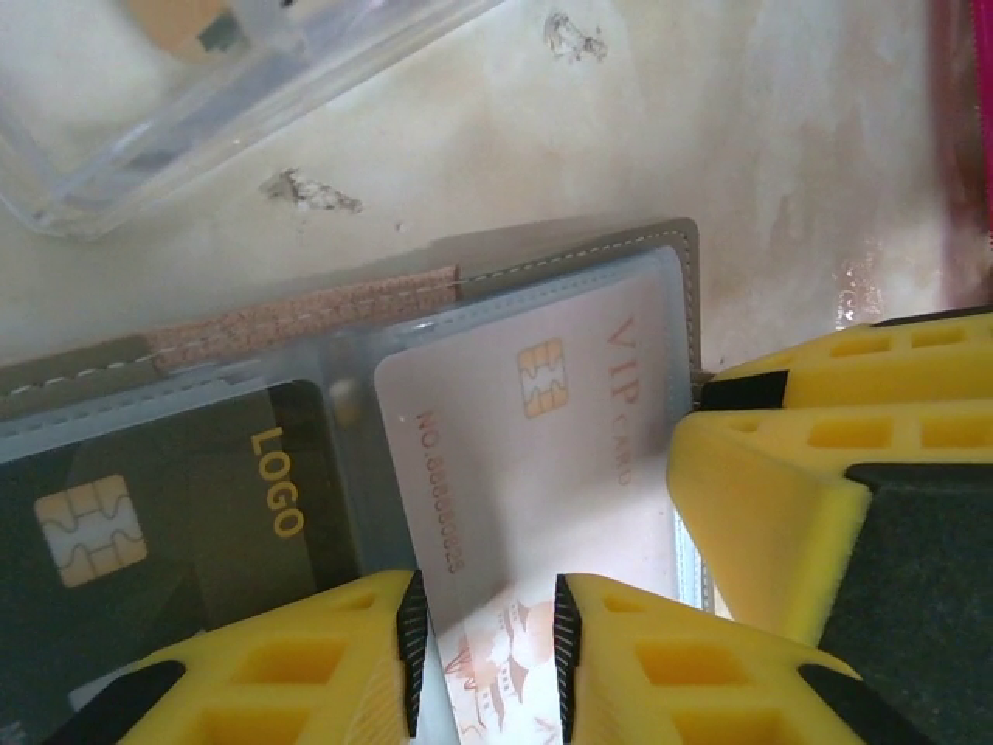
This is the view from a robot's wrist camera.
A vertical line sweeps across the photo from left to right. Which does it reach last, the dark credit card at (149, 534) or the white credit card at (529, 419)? the white credit card
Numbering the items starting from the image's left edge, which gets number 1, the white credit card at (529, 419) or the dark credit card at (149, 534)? the dark credit card
